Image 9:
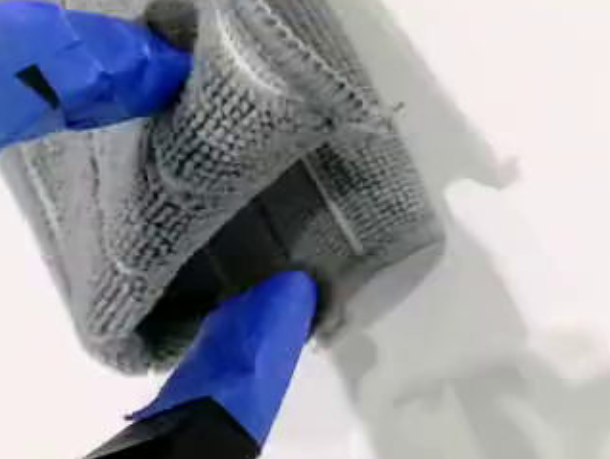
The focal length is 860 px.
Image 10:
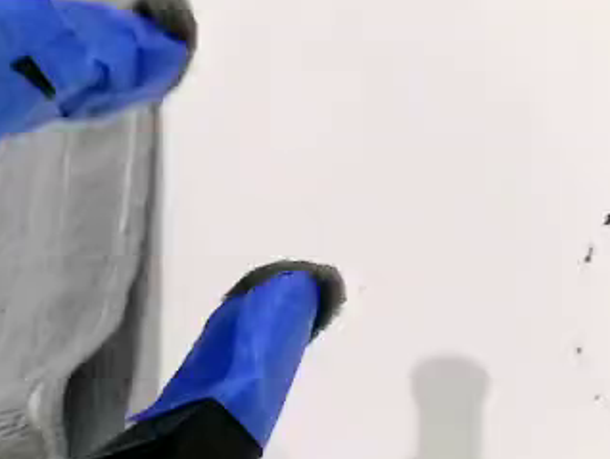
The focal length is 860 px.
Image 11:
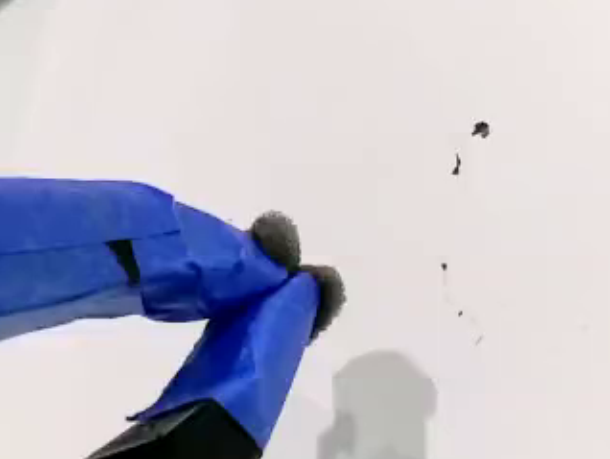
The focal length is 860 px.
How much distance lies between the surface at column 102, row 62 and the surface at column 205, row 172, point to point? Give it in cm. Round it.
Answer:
approx. 6 cm
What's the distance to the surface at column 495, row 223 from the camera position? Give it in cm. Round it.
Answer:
approx. 16 cm
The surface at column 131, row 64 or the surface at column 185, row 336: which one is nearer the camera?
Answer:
the surface at column 185, row 336
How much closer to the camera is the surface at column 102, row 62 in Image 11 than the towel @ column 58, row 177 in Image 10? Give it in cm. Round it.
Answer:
5 cm
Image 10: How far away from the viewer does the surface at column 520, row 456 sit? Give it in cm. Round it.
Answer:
approx. 17 cm
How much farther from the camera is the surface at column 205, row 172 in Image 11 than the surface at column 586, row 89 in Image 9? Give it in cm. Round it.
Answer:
6 cm
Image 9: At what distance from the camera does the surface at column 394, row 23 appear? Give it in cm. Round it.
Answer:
approx. 16 cm
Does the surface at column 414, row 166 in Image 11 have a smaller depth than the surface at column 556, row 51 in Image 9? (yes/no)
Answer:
no
